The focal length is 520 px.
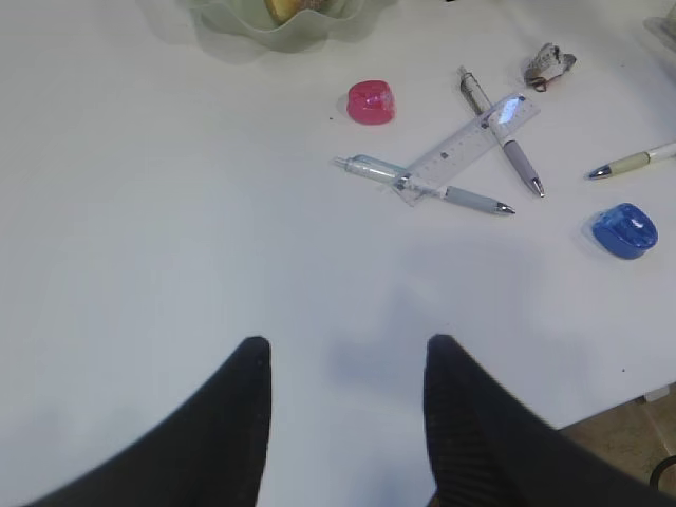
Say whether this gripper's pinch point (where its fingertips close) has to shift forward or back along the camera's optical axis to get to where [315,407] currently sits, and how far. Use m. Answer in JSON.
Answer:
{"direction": "forward", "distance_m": 0.215}

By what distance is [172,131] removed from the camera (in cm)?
43.9

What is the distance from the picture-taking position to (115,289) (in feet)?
1.205

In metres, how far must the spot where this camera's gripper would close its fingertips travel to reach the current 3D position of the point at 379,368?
0.237

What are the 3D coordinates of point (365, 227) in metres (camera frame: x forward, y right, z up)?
(0.402, 0.021, 0.007)

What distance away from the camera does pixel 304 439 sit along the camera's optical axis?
326 millimetres

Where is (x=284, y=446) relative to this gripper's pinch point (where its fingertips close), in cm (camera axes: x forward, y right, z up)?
(20.3, -3.6, -9.8)

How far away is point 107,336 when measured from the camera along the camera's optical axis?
1.151 ft

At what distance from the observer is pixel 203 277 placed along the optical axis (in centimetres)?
37.5

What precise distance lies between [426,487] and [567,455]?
0.896 feet

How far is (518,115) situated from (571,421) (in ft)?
0.831

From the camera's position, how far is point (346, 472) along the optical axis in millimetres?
318

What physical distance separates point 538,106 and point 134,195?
0.357 m

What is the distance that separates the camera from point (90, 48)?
1.576ft

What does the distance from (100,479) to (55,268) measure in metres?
0.350

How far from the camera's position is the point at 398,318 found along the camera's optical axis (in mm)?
367

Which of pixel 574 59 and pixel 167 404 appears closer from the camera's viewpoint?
pixel 167 404

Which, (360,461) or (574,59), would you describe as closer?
(360,461)

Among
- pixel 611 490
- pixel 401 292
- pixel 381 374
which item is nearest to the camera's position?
pixel 611 490

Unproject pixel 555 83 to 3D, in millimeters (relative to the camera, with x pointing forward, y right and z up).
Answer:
(489, 202, 142)

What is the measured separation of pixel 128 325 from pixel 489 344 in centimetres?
24.8

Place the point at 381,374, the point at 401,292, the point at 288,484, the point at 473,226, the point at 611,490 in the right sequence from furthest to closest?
the point at 473,226 > the point at 401,292 > the point at 381,374 > the point at 288,484 > the point at 611,490

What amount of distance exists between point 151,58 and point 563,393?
17.18 inches

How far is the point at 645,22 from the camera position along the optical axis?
0.538 metres

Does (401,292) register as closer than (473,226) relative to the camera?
Yes

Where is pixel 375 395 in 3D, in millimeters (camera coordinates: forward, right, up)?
(341, 24, -104)

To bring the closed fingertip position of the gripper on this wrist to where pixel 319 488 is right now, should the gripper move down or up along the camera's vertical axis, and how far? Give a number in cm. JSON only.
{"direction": "down", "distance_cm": 11.9}
